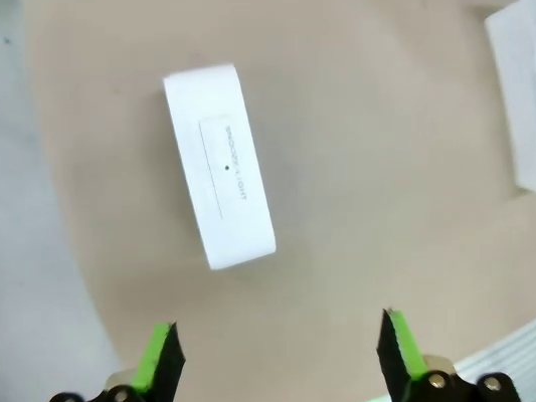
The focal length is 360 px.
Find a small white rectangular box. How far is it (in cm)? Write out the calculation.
Position in the image: (220, 177)
Endpoints: (198, 69), (243, 263)
Size in the image = √((243 − 198)² + (263 − 69)²) = 199 px
Real size ≈ 13.2 cm
Distance from the camera = focal length × real size ÷ size in the image = 360 × 13.2 ÷ 199 = 23.9 cm
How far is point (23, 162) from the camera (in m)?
1.076
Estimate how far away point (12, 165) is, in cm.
107.3
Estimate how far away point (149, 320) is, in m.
0.320
